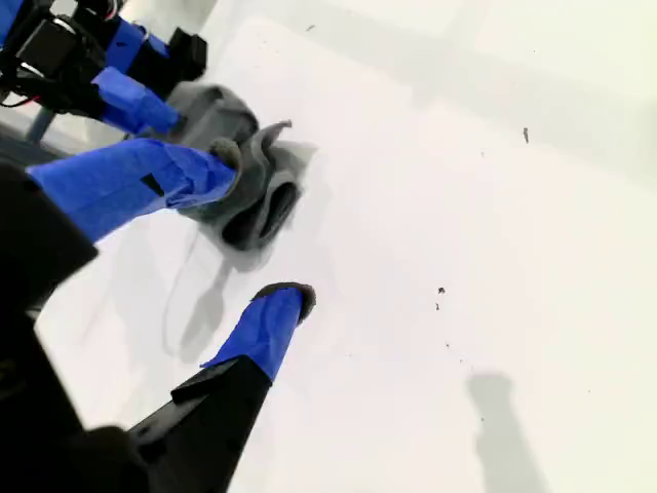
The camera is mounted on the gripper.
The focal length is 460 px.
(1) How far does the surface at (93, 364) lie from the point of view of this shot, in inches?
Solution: 18.3 in
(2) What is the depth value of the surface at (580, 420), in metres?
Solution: 0.179 m
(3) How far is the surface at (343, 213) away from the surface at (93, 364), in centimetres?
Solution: 32.7 cm
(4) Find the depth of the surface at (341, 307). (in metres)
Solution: 0.274 m
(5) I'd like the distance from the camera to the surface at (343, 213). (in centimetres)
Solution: 29.7 cm
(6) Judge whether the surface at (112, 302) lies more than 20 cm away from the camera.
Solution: Yes
